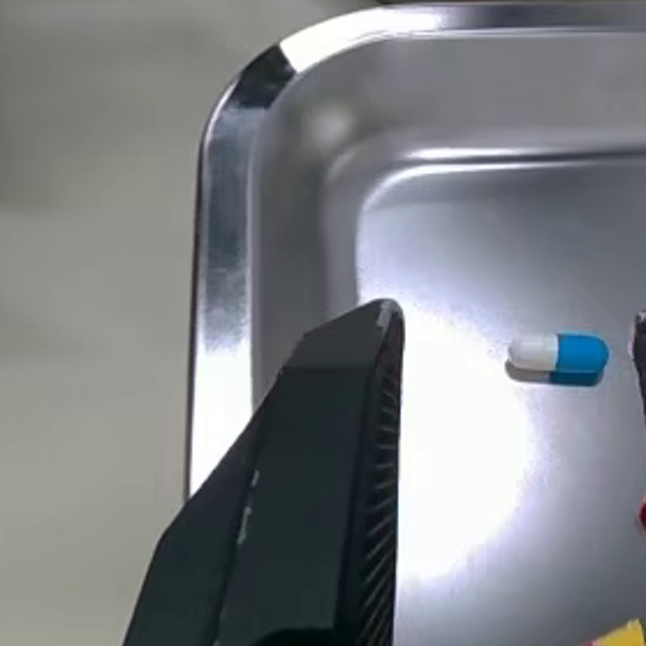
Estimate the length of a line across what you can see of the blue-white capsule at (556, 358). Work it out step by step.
Physical size: about 2.0 cm
Opposite edges: (510, 358), (607, 358)
Apparent size = 607 - 510 = 97 px
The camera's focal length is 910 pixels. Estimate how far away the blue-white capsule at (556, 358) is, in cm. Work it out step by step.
Distance from the camera = focal length * physical size / apparent size = 910 * 2.0 / 97 = 18.8 cm
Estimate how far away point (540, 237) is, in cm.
20.3
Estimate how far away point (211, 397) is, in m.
0.150
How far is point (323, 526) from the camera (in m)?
0.063
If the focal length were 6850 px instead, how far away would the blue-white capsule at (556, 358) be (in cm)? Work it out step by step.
Distance from the camera = focal length * physical size / apparent size = 6850 * 2.0 / 97 = 141.2 cm
